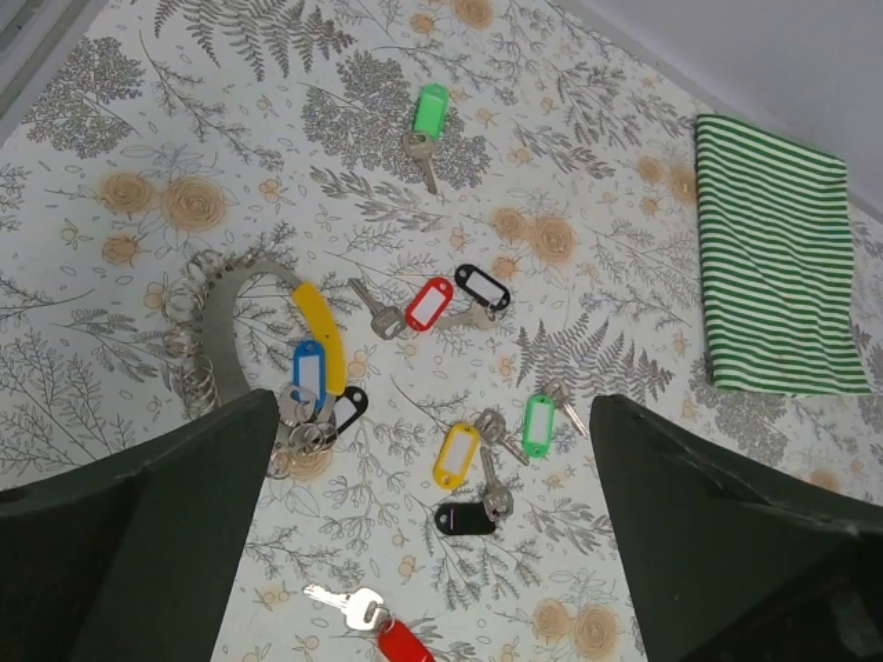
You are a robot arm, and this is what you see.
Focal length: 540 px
Gripper fingertips — closer to the black-tagged key @ [455, 517] or the green-tagged key @ [433, 97]? Answer in JSON. Answer: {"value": "black-tagged key"}
What distance along the pointing axis separates the jaws from the yellow-tagged key @ [451, 465]? (Unit: cm) A rough figure will do. Answer in JSON. Answer: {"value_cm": 10}
How big is the sideways gap from the hand to the yellow-tagged key @ [451, 465], and which way? (Unit: cm) A rough figure will do. Answer in JSON. Positive means right. Answer: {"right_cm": 1}
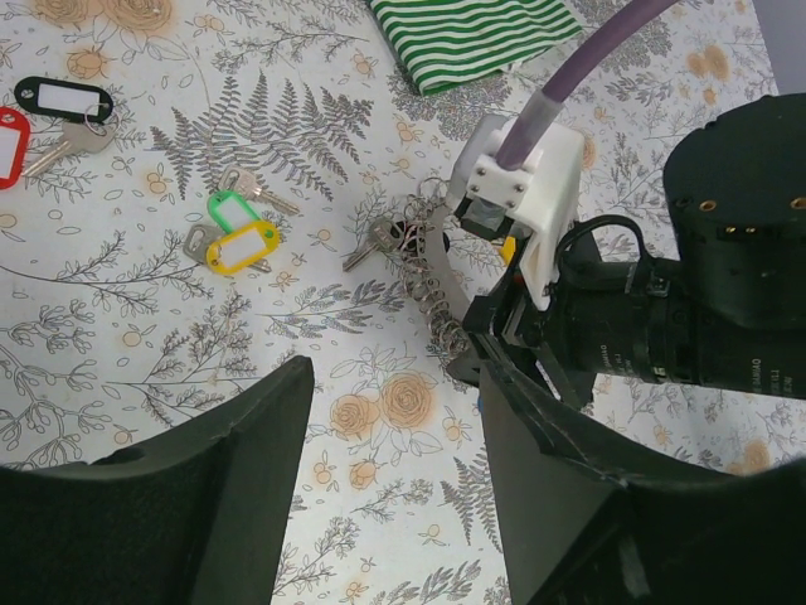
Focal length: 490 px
What distance along the pointing axis separates the jaws from the green-tagged key @ [231, 211]? (Unit: cm) A rough figure will do. Answer in JSON. Answer: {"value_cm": 16}
How big is the sideways gap from the hand to the green-tagged key @ [231, 211], and which way? (Unit: cm) A rough figure will do. Answer in JSON. Positive means right. Answer: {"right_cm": -11}
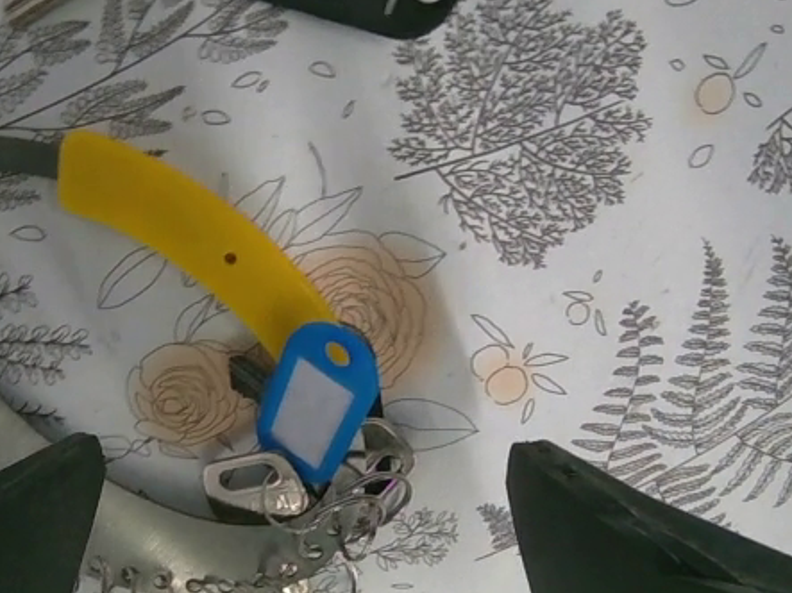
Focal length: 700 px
What distance along the pointing axis separates the jaws from the blue-tagged key? (Unit: cm) A rough figure will do. Answer in JSON. Answer: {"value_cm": 1}
